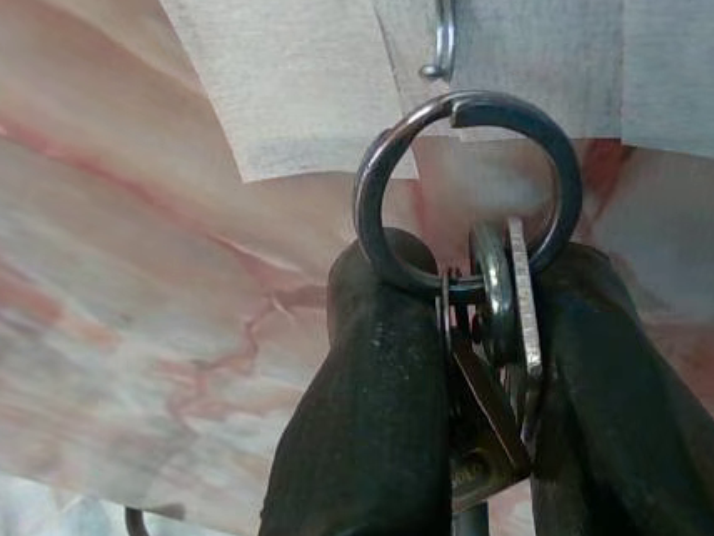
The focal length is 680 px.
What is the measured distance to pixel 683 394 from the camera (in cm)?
7.1

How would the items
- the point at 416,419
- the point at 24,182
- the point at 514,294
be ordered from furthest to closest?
the point at 24,182 → the point at 514,294 → the point at 416,419

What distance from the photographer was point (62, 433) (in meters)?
0.474

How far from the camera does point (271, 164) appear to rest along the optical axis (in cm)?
11.8

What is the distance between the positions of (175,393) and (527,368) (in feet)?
0.746

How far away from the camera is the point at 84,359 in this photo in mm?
278

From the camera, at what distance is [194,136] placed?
0.388 feet

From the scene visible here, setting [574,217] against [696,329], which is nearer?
[574,217]

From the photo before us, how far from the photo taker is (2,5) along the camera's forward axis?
10.5 cm

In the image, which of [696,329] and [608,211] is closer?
[608,211]

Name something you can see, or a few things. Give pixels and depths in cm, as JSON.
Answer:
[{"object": "keys", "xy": [491, 316], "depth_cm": 8.7}]

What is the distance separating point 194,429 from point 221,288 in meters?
0.182

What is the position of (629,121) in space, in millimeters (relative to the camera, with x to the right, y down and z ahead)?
(35, -19, 83)

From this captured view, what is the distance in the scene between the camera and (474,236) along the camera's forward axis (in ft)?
0.329

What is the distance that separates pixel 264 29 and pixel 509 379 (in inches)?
2.24

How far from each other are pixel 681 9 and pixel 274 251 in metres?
0.097

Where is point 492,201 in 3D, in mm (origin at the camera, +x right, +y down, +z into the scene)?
(21, -10, 105)

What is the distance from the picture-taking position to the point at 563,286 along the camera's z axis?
90 millimetres
